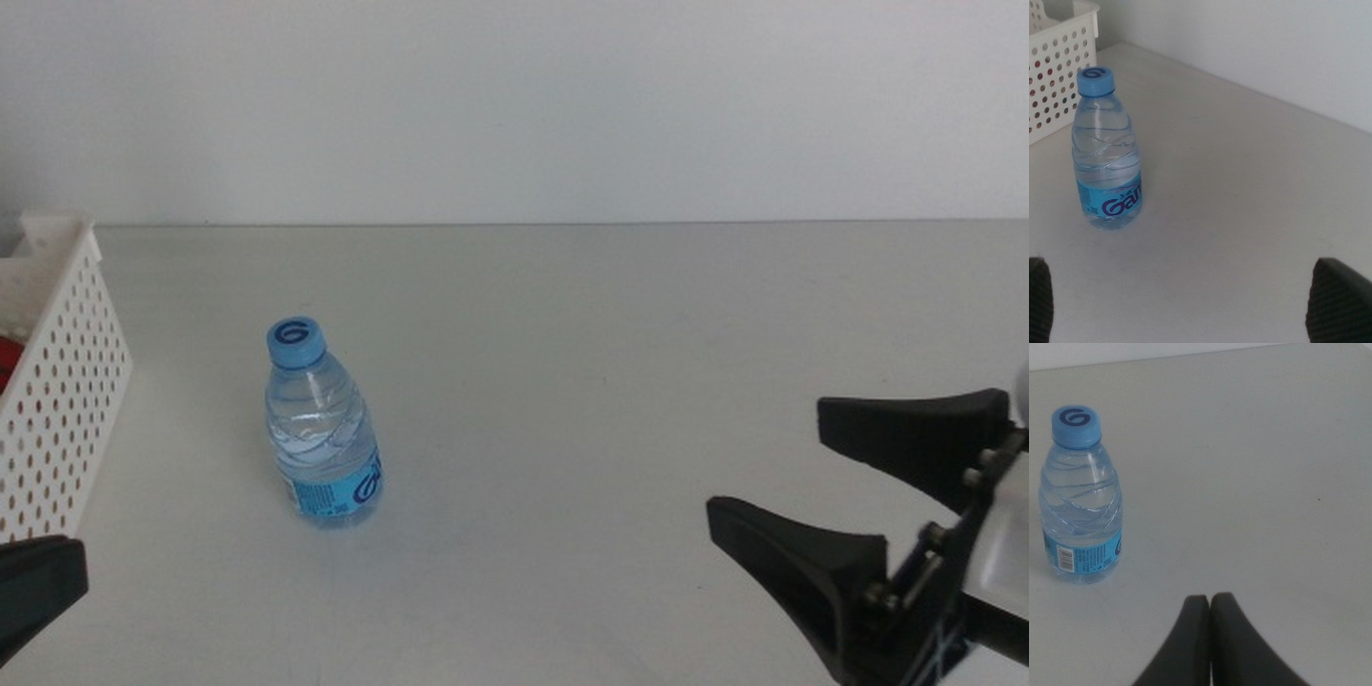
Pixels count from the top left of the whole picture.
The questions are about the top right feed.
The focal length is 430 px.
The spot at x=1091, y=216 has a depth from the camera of 42.5 cm.
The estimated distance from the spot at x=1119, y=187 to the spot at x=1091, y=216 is 5.1 cm.
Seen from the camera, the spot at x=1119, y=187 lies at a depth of 40.2 cm.
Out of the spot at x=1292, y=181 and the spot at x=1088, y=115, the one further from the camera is the spot at x=1292, y=181.
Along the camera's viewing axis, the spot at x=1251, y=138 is 59.1 cm out.
